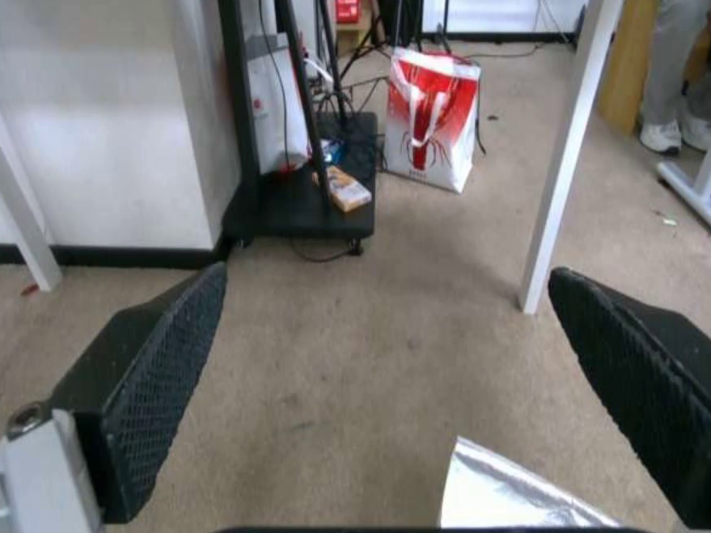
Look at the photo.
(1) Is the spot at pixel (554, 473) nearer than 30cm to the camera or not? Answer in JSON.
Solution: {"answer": false}
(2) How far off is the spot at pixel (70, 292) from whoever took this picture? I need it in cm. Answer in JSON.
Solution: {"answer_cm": 98.5}
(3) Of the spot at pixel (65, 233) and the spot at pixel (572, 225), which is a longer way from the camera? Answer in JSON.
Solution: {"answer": "spot at pixel (572, 225)"}
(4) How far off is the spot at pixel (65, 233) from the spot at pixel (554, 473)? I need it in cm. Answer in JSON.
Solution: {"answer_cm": 119.3}
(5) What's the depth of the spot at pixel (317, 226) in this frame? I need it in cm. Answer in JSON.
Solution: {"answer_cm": 103.7}
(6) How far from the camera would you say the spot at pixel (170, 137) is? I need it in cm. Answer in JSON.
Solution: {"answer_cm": 88.0}
